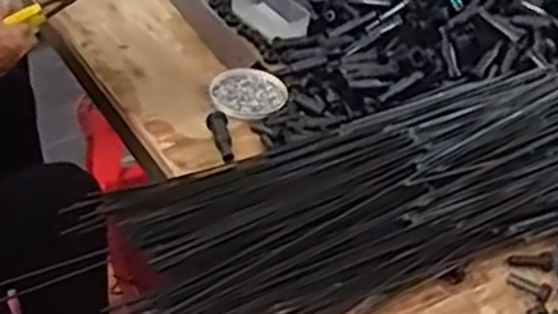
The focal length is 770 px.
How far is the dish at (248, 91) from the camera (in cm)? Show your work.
Edges: (208, 94), (288, 94)
Actual size ≈ 9.6 cm
Apparent size = 288 - 208 = 80 px
Depth = focal length · actual size / apparent size = 770 · 9.6 / 80 = 92.4 cm
